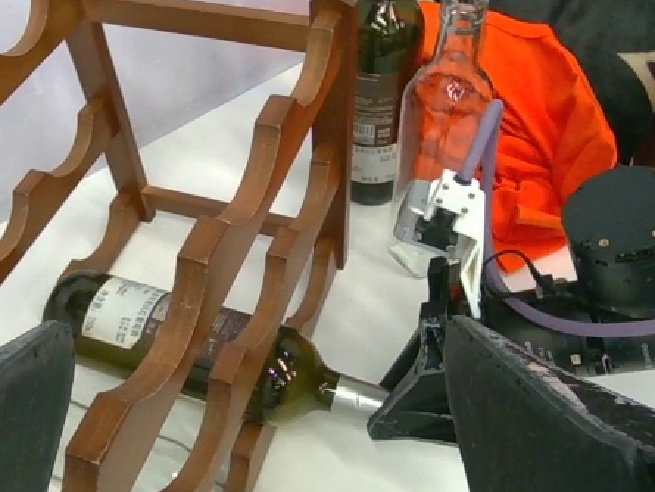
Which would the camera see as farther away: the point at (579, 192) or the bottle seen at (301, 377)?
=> bottle seen at (301, 377)
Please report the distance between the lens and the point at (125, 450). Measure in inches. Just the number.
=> 9.2
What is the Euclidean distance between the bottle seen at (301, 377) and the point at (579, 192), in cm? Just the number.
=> 21.6
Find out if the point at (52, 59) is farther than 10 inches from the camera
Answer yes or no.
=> Yes.
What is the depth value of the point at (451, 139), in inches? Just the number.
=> 18.9
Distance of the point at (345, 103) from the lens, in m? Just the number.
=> 0.461
